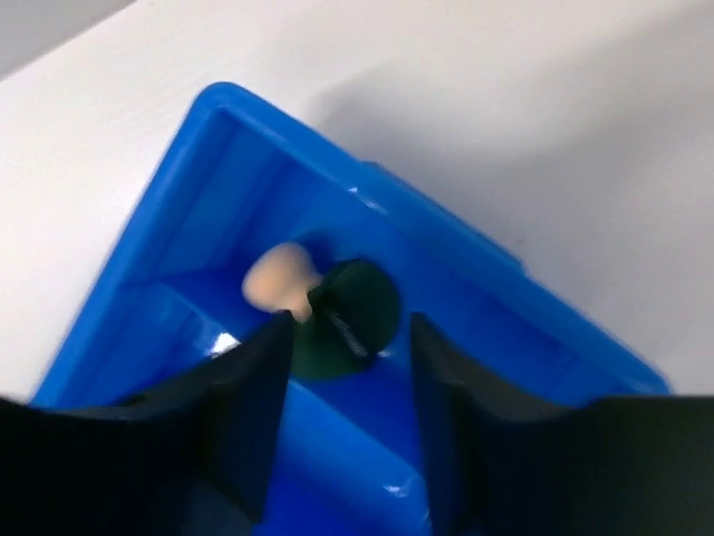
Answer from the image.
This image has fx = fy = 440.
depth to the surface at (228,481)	4 inches
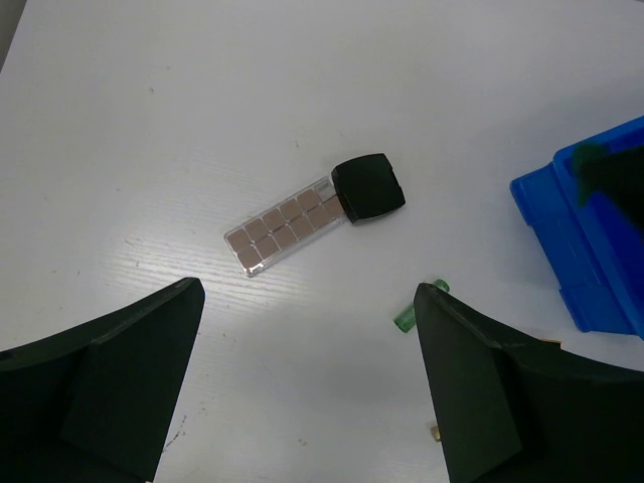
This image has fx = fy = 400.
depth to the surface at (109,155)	16 inches
